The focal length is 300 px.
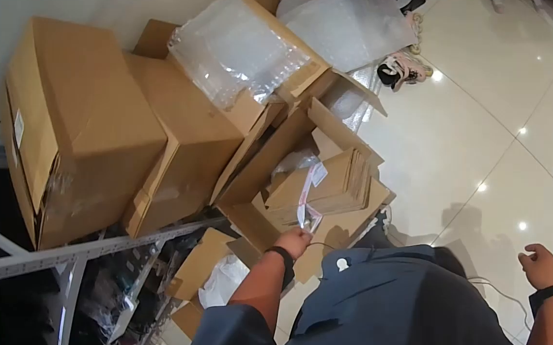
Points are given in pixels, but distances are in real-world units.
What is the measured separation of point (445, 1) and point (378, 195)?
1.078 metres

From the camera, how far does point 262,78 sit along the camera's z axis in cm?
90.4

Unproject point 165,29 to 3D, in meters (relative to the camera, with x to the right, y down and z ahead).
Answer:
(-0.414, -0.487, 0.912)

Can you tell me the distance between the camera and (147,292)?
141.9cm

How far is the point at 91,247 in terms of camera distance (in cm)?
84.8

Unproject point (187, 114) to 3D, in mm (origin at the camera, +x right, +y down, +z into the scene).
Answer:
(-257, -161, 809)

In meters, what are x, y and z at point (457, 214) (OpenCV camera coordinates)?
(0.808, 0.195, 1.165)

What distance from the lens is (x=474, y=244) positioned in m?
1.137

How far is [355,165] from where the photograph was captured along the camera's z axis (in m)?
1.013

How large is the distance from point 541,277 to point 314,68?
88.3cm

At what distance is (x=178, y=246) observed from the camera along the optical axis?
1.276 m

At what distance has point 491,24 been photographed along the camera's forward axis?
43.05 inches

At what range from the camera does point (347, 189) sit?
0.973 metres

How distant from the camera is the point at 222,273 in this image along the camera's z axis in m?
1.391
